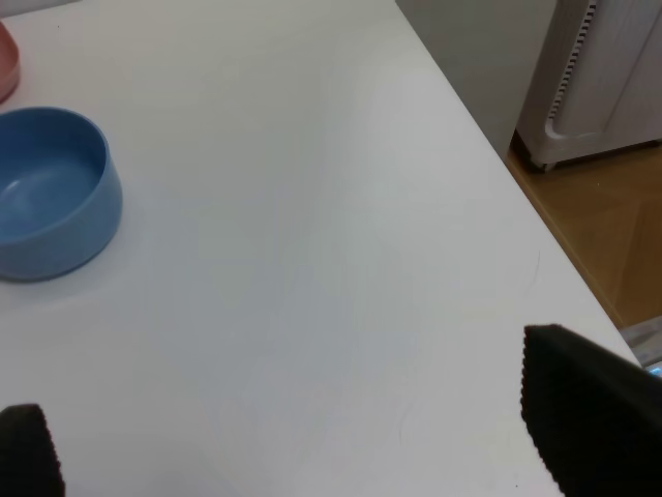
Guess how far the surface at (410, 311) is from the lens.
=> approximately 420 mm
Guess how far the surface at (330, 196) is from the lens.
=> approximately 482 mm
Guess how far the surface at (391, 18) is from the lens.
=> approximately 640 mm
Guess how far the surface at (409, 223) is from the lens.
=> approximately 468 mm
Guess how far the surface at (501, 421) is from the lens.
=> approximately 376 mm
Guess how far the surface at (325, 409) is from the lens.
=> approximately 374 mm
